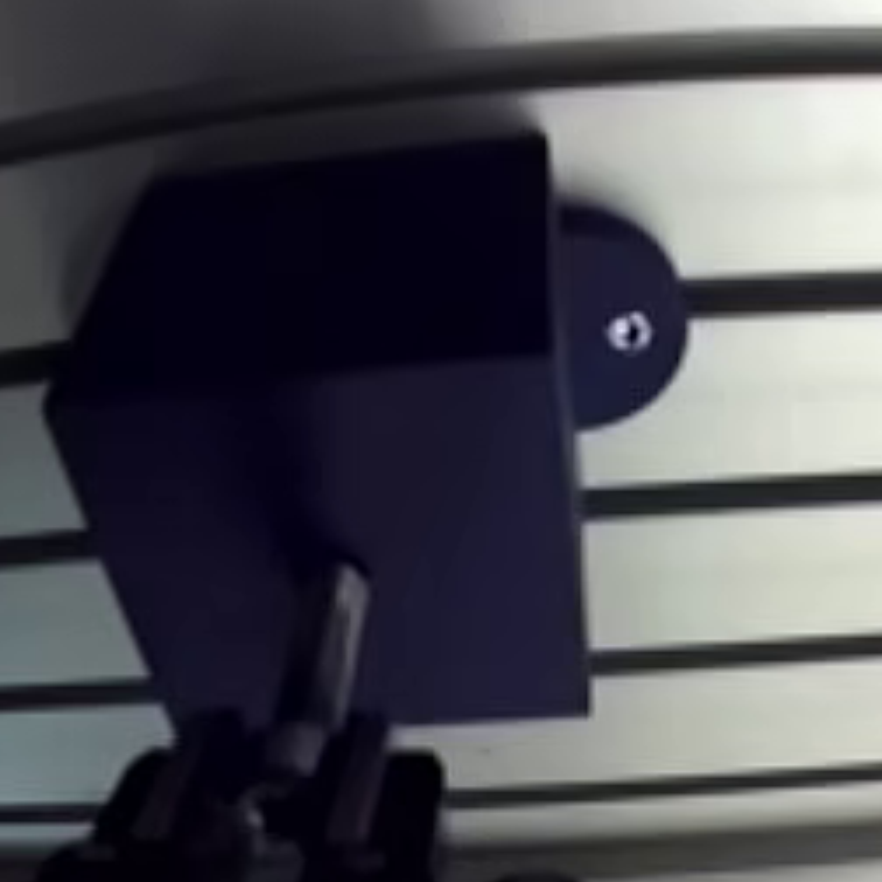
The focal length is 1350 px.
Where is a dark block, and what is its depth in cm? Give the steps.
Location: (306, 400)
Opposite edges: (69, 466), (567, 424)
Size in pixels = √((567 − 69)² + (466 − 424)²) = 500 px
True size ≈ 7.4 cm
Depth = focal length × true size / size in pixels = 1350 × 7.4 / 500 = 20.0 cm
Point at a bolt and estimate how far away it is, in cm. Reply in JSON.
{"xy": [631, 327], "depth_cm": 24.1}
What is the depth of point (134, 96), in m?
0.227
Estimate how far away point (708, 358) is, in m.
0.261
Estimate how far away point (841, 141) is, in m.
0.225
